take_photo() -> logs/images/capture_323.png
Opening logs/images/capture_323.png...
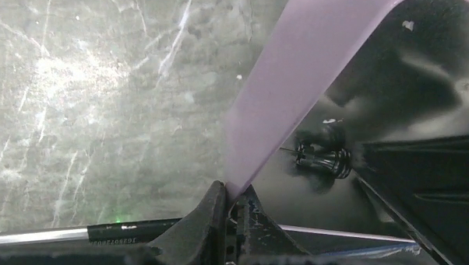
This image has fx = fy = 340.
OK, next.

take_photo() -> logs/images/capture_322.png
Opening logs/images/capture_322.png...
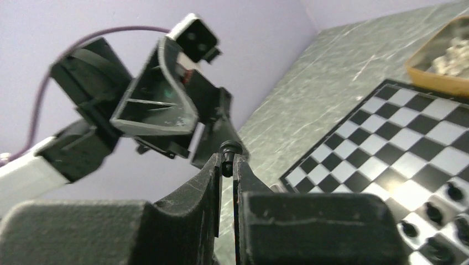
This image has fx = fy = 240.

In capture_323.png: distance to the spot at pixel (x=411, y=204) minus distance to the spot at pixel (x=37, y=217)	-102 mm
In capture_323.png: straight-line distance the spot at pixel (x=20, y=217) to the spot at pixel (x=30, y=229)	13 mm
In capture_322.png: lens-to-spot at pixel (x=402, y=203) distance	297 mm
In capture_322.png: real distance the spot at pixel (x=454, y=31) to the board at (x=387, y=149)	237 mm
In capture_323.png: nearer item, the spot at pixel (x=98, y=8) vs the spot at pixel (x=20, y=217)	the spot at pixel (x=98, y=8)
